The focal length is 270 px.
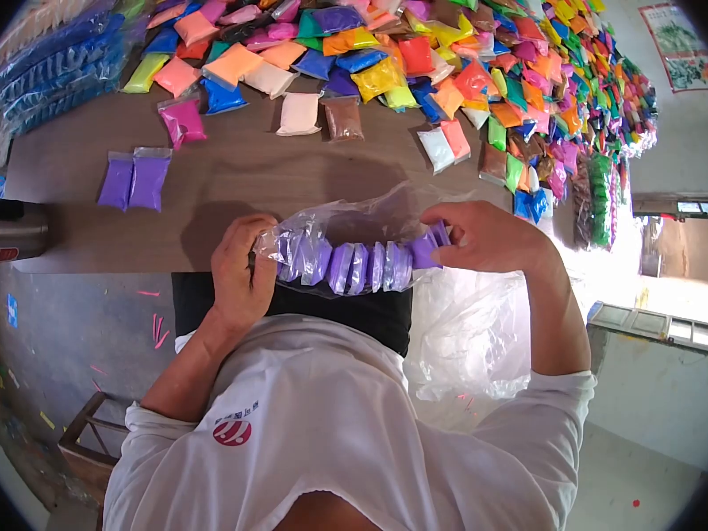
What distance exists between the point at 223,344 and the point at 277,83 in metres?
0.323

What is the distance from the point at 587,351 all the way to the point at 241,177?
46.9 centimetres

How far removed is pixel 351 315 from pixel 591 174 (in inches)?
29.87

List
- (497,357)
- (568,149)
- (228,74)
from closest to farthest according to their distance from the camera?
(228,74) < (568,149) < (497,357)

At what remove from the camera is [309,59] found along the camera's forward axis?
0.281m

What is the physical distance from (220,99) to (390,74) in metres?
0.224

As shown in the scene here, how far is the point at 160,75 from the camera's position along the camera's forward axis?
0.710ft

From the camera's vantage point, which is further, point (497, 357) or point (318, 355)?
point (497, 357)

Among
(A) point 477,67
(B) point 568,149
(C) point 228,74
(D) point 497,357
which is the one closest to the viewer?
(C) point 228,74

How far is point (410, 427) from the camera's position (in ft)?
0.750

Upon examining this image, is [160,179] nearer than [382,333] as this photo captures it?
Yes

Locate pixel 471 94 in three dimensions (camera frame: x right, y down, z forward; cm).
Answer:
(18.5, -26.5, 33.2)

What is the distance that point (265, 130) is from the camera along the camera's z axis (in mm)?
295

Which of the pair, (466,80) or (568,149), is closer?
(466,80)

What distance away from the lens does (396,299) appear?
1.527ft

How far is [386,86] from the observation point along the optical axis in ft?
1.022

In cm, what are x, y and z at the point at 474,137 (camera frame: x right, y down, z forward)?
(21.3, -22.3, 40.4)

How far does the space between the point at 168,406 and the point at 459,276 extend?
0.512 meters

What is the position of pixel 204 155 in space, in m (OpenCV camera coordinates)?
(-0.181, -0.133, 0.274)

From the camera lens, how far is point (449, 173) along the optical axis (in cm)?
39.1

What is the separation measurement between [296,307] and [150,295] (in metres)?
0.753

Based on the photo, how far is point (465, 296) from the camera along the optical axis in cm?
47.4

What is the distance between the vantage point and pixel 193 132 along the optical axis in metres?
0.245
